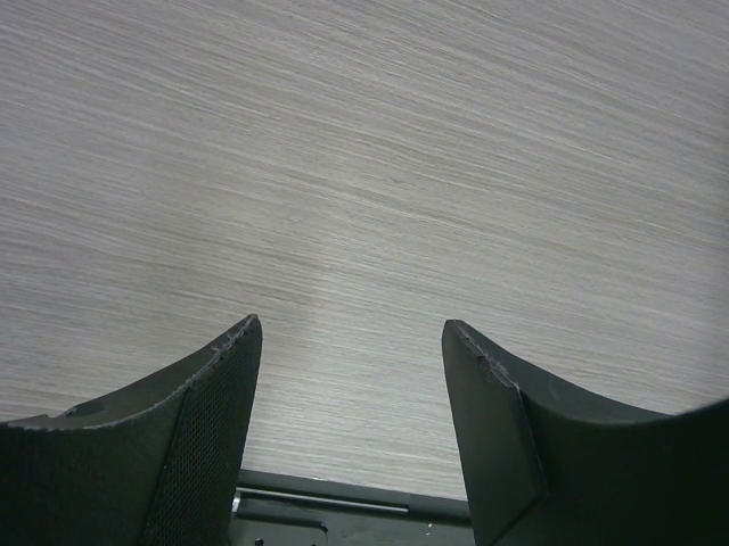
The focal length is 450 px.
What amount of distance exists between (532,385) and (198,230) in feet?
0.968

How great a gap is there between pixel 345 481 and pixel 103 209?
27.2cm

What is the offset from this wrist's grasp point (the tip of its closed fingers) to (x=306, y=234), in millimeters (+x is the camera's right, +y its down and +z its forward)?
(-43, -50, 202)

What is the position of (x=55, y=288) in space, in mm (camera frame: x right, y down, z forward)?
(-216, 9, 308)

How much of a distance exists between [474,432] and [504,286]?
0.960 feet

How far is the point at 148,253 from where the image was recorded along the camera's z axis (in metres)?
0.324

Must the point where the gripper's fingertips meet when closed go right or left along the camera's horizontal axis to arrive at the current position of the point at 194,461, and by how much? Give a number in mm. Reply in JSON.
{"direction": "left", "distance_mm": 31}

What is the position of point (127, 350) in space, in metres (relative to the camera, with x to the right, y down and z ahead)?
(-0.170, 0.054, 0.317)

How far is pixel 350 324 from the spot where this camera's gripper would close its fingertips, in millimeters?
207

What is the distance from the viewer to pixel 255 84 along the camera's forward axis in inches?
13.73

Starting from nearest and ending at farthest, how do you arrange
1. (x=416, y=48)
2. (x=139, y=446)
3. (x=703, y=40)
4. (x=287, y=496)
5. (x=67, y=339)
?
(x=139, y=446) → (x=67, y=339) → (x=287, y=496) → (x=416, y=48) → (x=703, y=40)

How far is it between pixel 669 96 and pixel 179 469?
54.2 centimetres

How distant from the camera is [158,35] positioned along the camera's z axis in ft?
1.095

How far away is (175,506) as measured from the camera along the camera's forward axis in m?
0.079

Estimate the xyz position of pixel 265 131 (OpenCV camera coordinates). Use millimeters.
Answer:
(-78, -113, 348)

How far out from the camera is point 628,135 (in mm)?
430

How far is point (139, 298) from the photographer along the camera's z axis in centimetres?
32.0

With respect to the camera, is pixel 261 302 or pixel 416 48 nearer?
pixel 261 302

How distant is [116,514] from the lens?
63mm

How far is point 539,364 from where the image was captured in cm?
39.3

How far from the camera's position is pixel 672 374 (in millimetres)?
426

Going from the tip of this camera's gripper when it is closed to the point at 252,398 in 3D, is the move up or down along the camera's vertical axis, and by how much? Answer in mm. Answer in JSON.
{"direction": "down", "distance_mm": 20}

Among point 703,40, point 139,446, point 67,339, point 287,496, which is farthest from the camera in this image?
point 703,40

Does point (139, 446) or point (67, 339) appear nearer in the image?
point (139, 446)

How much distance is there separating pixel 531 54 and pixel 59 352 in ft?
1.505

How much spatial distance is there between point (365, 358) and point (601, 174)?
284 mm
